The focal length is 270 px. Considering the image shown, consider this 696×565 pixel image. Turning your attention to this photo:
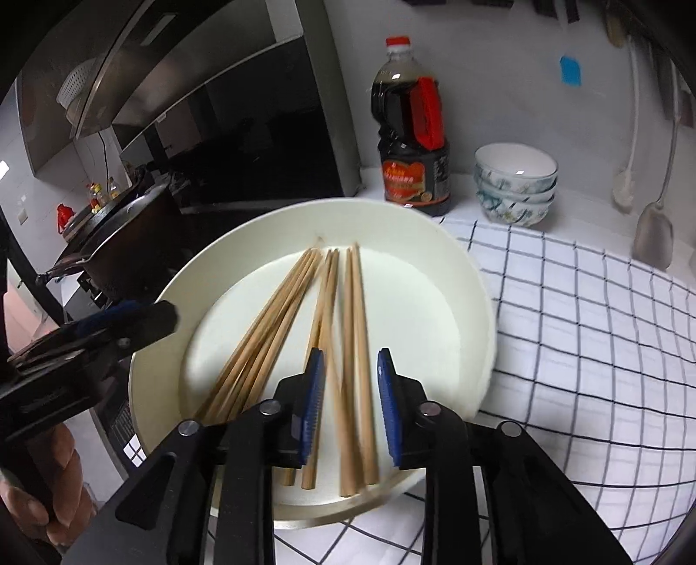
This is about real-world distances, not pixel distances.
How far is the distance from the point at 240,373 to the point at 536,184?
0.366 m

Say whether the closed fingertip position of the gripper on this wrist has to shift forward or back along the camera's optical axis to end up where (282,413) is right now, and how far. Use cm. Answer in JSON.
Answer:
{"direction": "back", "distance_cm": 5.3}

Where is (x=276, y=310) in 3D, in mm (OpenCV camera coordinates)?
(-70, 13, 249)

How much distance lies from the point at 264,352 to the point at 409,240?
0.546 ft

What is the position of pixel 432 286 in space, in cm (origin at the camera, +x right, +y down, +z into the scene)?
(7.6, -0.9, 23.7)

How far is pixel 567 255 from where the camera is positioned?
0.795 ft

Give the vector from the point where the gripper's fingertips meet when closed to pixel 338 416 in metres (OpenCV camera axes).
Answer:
(-0.009, 0.046, 0.042)

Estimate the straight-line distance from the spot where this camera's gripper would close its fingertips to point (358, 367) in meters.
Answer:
0.069

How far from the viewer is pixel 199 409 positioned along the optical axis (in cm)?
18.9

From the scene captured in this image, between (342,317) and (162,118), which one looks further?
(162,118)

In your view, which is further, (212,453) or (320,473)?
(320,473)

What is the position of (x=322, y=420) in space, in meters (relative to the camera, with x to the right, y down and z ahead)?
(-0.019, 0.086, 0.173)

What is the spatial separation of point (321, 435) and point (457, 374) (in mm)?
105

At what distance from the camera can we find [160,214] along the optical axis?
0.908 feet

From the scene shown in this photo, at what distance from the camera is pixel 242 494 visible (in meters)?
0.045

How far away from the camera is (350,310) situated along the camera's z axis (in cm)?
23.3

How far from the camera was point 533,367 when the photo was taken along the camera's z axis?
186mm

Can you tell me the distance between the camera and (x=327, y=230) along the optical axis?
0.959 ft

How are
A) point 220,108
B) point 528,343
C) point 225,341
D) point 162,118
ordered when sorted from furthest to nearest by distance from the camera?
point 162,118
point 220,108
point 225,341
point 528,343

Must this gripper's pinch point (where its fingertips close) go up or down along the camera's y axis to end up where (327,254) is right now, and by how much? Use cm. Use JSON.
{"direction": "up", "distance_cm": 8.3}

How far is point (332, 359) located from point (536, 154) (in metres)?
0.364

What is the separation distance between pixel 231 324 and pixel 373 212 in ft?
0.604

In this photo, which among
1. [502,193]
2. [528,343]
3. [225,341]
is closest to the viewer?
[528,343]

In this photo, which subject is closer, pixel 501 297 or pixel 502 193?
pixel 501 297

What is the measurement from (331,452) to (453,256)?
167mm

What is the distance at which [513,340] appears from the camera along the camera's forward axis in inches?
8.20

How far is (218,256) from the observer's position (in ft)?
0.900
